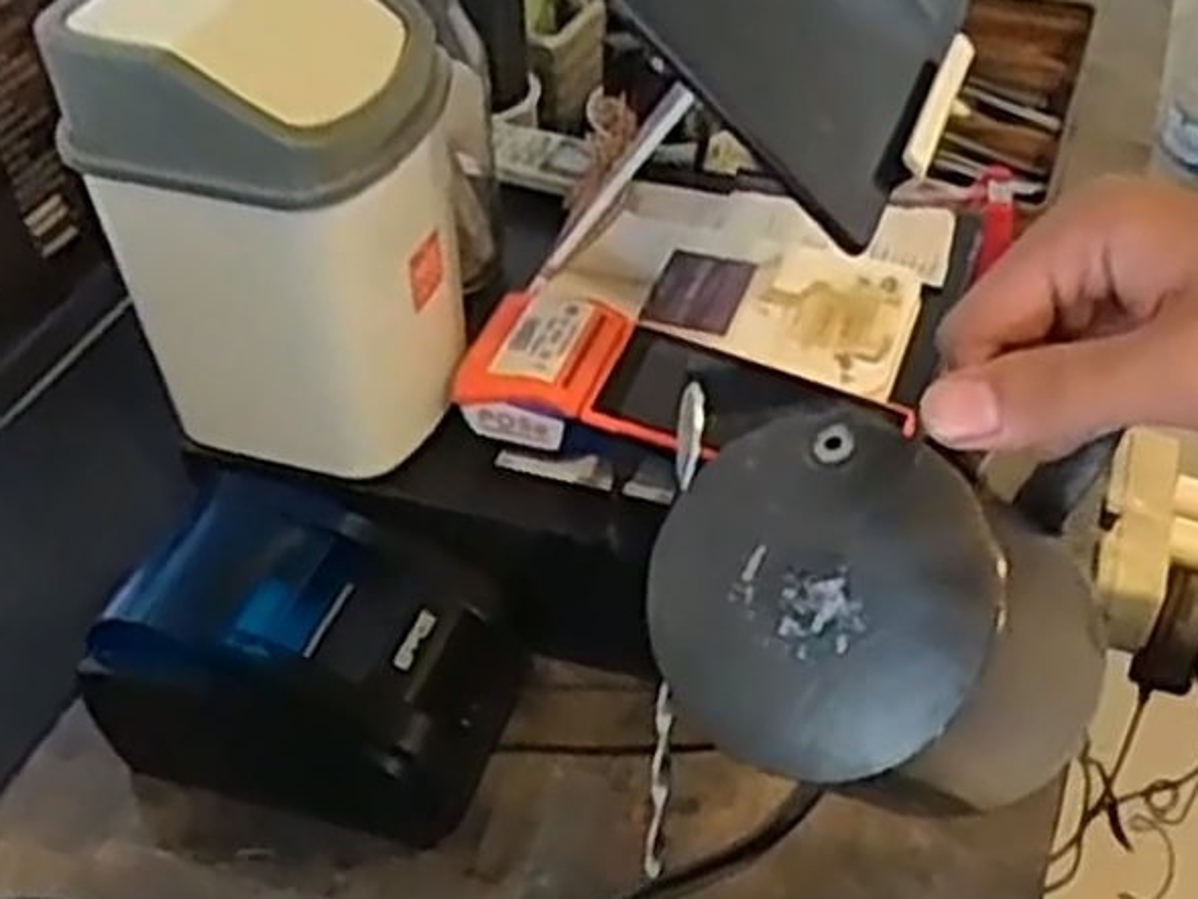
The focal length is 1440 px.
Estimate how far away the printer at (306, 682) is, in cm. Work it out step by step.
Opposite edges: (123, 582), (491, 757)
Real size ≈ 20.2 cm
Apparent size = √((491 - 123)² + (757 - 582)²) = 407 px
Depth = focal length · real size / apparent size = 1440 · 20.2 / 407 = 71.5 cm
